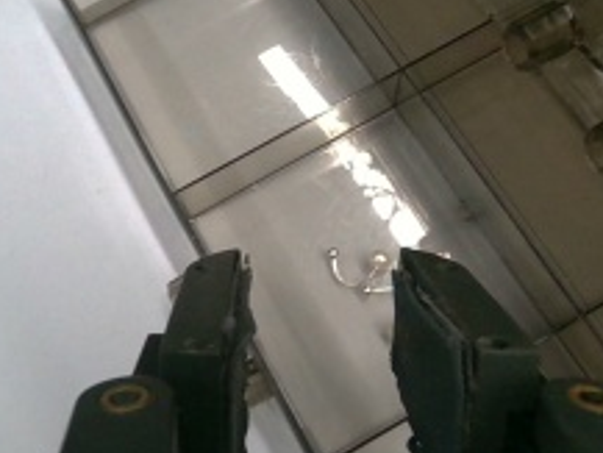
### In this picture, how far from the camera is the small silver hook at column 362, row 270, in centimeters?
15.5

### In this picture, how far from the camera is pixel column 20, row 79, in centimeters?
17.7

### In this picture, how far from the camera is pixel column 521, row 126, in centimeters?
16.7

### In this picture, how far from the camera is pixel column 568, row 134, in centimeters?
16.6

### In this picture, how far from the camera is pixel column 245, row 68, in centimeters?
17.7

